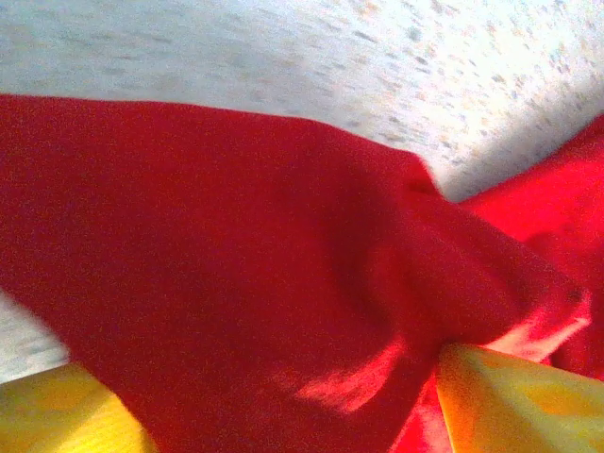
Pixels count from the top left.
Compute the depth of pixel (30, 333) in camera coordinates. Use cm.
10 cm
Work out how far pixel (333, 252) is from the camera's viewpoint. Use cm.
10 cm
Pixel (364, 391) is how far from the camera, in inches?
3 in
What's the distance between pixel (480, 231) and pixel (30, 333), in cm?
13 cm
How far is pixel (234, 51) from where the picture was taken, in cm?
11 cm
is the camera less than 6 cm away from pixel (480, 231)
No
